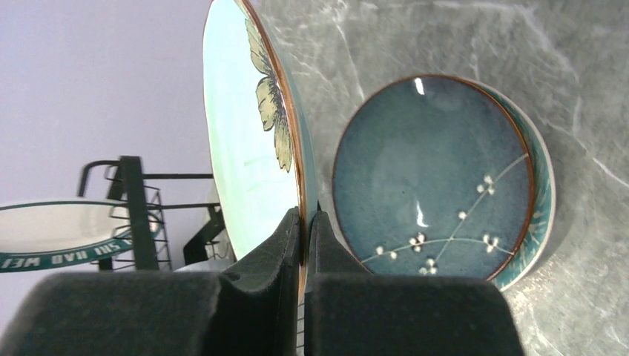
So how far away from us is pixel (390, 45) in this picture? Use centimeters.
approximately 37.9 cm
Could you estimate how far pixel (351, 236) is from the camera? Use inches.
approximately 14.6 in
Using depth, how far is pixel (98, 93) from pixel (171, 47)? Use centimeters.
approximately 15.1 cm
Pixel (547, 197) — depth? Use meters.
approximately 0.236 m
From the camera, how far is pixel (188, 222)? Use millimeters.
approximately 809 mm
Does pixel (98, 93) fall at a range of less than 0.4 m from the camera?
no
